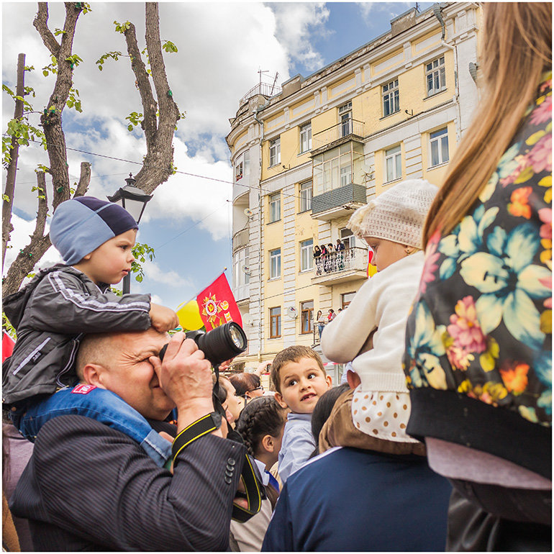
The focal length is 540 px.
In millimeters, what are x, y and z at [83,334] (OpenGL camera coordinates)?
(-812, -243, -2273)

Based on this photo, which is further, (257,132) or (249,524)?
(257,132)

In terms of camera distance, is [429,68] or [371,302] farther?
[429,68]

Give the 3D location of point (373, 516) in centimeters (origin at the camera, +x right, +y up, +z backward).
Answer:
(30, -76, -172)

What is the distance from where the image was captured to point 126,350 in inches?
82.5

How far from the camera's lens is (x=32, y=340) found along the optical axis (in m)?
2.30

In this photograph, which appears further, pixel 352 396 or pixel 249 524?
pixel 249 524

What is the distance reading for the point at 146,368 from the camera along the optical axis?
2064 millimetres

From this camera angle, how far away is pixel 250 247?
26719 millimetres

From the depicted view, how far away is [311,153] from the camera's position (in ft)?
78.1

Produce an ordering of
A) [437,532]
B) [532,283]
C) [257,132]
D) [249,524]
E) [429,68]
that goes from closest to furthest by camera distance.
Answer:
[532,283] → [437,532] → [249,524] → [429,68] → [257,132]

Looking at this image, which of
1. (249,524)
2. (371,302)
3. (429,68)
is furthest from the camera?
(429,68)

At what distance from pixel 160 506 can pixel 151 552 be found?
132mm

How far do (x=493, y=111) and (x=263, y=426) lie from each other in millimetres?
3281

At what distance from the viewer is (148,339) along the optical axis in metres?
2.15

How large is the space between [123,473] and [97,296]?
97 cm

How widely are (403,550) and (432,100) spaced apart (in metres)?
20.7

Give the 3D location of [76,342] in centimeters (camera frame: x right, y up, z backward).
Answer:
(-84, -27, -226)

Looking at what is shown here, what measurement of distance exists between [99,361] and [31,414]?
31cm

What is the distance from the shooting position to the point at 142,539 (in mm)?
1633

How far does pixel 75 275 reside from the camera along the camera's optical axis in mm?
2709

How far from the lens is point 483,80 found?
3.63 feet

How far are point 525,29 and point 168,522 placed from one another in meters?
1.57
